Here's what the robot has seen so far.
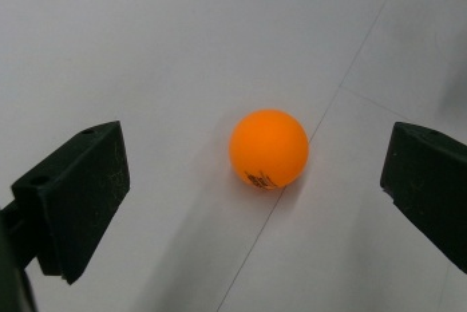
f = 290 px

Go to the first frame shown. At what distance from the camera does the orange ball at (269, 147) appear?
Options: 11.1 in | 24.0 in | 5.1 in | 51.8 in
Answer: 5.1 in
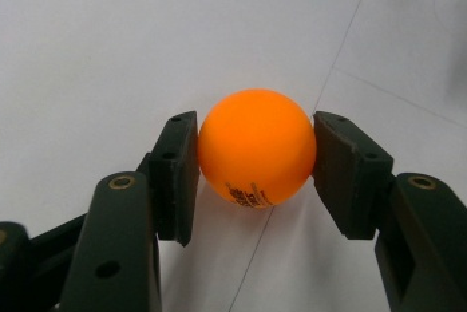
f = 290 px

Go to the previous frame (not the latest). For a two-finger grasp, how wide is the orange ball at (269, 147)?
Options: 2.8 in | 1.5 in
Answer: 1.5 in
